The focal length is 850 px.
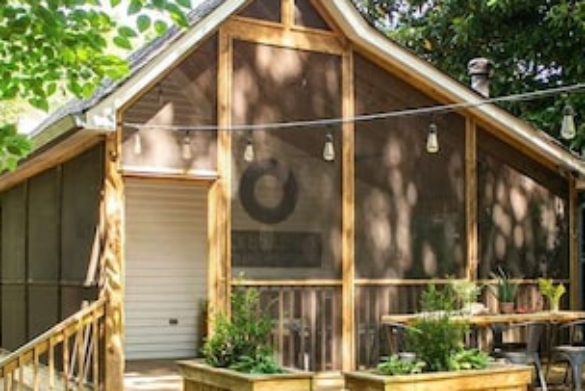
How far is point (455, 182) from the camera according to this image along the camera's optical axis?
33.1ft

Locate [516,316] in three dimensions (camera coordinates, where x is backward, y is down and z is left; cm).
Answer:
(-810, 117, -217)

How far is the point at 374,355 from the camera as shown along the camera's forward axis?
9419 mm

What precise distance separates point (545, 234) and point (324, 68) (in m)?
3.59

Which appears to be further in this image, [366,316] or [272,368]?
[366,316]

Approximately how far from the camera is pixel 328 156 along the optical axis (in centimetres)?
920

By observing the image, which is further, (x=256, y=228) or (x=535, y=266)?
(x=535, y=266)

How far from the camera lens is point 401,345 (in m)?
9.01

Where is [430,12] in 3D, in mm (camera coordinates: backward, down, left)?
(-16811, -3536, -2687)

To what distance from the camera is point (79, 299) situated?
369 inches

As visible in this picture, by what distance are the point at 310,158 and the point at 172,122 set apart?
1.58 meters

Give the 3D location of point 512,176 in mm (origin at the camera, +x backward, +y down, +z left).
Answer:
(-10525, -238, -2739)

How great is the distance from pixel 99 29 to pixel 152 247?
262 inches

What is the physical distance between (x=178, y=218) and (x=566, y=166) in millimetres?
5375

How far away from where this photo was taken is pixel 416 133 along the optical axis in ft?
32.6

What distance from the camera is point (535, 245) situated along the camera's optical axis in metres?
10.6

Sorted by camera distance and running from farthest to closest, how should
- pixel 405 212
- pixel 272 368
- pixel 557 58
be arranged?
pixel 557 58 > pixel 405 212 > pixel 272 368

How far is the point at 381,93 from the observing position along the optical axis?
9842mm

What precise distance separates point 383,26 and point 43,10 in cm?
1392

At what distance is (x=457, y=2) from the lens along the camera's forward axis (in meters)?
16.0

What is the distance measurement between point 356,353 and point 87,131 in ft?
12.0

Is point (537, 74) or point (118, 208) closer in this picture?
point (118, 208)

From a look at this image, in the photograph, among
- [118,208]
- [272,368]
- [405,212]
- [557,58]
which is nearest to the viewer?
[272,368]
